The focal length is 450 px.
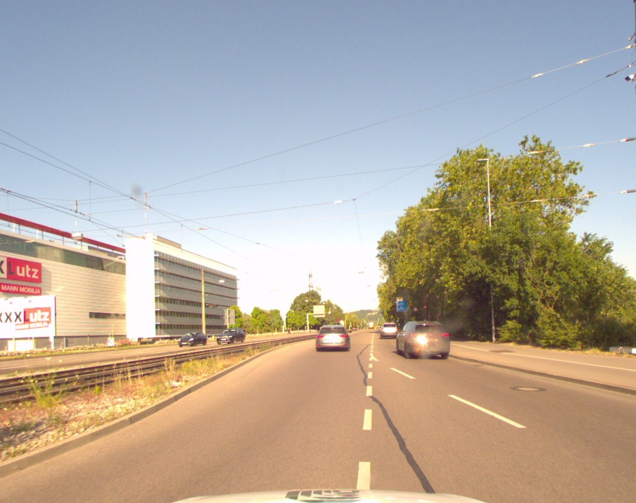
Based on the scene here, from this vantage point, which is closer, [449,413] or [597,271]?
[449,413]

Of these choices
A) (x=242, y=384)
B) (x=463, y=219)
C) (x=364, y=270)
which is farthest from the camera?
(x=364, y=270)

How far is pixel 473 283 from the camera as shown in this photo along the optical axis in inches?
1248

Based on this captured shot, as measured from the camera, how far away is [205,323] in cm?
7311

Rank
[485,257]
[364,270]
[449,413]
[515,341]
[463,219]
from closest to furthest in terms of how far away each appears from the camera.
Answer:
[449,413] < [515,341] < [485,257] < [463,219] < [364,270]

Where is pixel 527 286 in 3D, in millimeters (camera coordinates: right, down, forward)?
(12220, 2085, 26267)

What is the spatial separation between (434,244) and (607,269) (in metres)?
11.2

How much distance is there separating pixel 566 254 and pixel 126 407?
1001 inches

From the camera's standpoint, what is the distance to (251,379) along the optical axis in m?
11.9

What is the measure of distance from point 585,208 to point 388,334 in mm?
21044

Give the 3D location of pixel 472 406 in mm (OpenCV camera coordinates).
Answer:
(2774, 2732, 7771)

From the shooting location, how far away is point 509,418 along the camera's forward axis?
22.2ft

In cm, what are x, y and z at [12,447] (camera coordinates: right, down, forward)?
(-343, 217, 481)

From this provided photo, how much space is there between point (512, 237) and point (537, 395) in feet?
57.7

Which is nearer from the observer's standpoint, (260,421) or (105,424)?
(105,424)

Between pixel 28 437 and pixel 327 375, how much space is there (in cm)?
830

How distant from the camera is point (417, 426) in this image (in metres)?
6.32

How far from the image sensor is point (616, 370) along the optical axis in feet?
39.3

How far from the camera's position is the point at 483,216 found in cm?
3181

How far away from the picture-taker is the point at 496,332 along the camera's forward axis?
1185 inches

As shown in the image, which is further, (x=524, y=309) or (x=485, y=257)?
(x=485, y=257)

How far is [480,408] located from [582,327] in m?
14.7

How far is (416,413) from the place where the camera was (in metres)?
7.29
